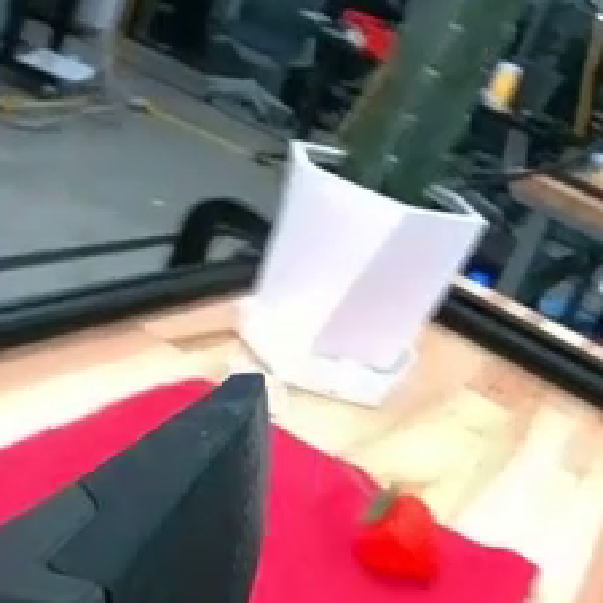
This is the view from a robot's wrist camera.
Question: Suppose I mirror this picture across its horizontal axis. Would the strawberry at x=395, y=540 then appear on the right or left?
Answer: right

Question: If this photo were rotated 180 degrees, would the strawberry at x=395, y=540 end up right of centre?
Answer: no

